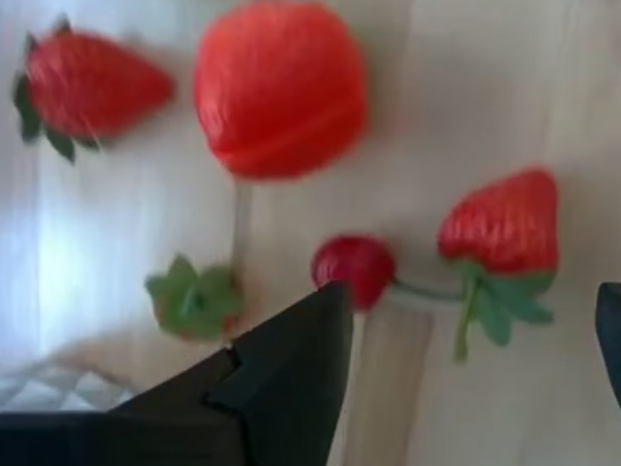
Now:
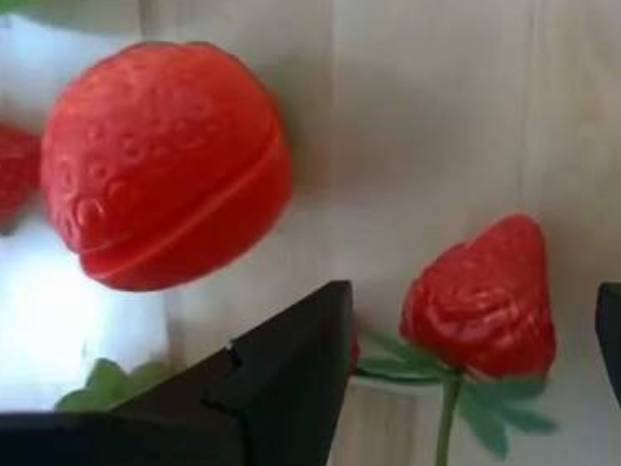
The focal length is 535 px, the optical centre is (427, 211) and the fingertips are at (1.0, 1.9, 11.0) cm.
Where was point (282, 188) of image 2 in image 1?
[356, 125]
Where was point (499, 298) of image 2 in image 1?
[517, 225]
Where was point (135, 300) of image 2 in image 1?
[213, 209]
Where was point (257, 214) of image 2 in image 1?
[335, 142]
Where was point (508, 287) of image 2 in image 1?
[524, 218]
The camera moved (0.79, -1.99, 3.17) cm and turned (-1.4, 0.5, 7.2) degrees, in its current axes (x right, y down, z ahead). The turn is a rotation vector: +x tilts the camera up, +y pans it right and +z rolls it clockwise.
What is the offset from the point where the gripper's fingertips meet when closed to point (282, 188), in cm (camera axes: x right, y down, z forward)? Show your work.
Match in image 1: (356, 125)
Lens distortion: small
With the camera's turn undone = (356, 125) rotated by (1.4, -0.5, -7.2) degrees = (340, 121)
Disparity in y = 121 - 188 = -67 px
Pixels from centre = 121 - 211 = -90 px
Depth = (focal length · move down - pixels from centre · move ahead) / disparity = (535 · (-1.99) - (-90) · 3.17) / (-67) = (-1064.65 - (-285.3)) / (-67) = -779.35 / (-67) = 11.6 cm
Right of the camera = (x - centre x) · depth / focal length = (282 - 427) · 11.6 / 535 = -3.1 cm
Down from the camera = (y - centre y) · depth / focal length = (188 - 211) · 11.6 / 535 = -0.5 cm
Offset = (right, down, depth) - fingertips = (-3.1, -0.5, 11.6) - (1.0, 1.9, 11.0) = (-4.1, -2.4, 0.6) cm
Between the fingers? no
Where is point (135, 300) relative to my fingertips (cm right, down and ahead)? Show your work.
Match in image 1: (213, 209)
Lens distortion: small
With the camera's turn undone = (213, 209) rotated by (1.4, -0.5, -7.2) degrees = (208, 223)
Disparity in y = 223 - 300 = -77 px
Pixels from centre = 223 - 211 = 12 px
Depth = (focal length · move down - pixels from centre · move ahead) / disparity = (535 · (-1.99) - 12 · 3.17) / (-77) = (-1064.65 - 38.04) / (-77) = -1102.69 / (-77) = 14.3 cm
Right of the camera = (x - centre x) · depth / focal length = (135 - 427) · 14.3 / 535 = -7.8 cm
Down from the camera = (y - centre y) · depth / focal length = (300 - 211) · 14.3 / 535 = 2.4 cm
Offset = (right, down, depth) - fingertips = (-7.8, 2.4, 14.3) - (1.0, 1.9, 11.0) = (-8.8, 0.5, 3.3) cm
Between the fingers? no
